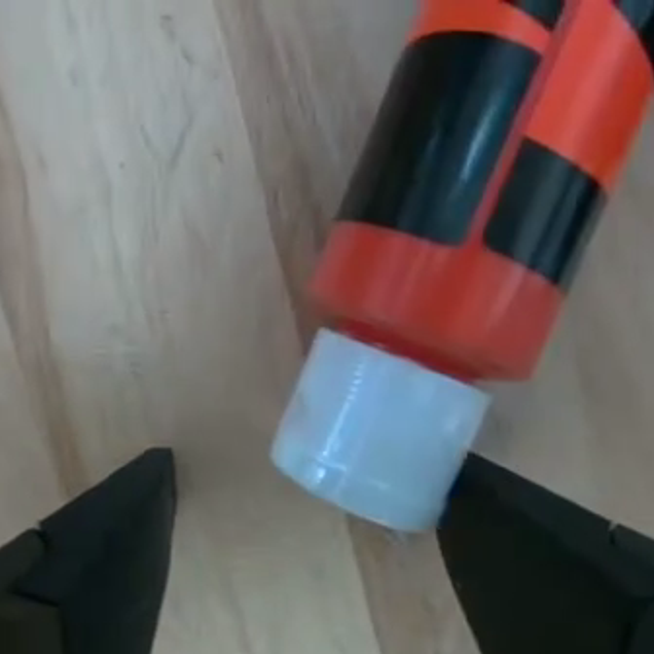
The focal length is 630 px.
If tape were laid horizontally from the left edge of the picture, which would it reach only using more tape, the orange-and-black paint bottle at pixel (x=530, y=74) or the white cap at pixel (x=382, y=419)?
the orange-and-black paint bottle
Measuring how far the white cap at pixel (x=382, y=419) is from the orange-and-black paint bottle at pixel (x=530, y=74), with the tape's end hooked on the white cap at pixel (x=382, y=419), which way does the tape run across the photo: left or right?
right
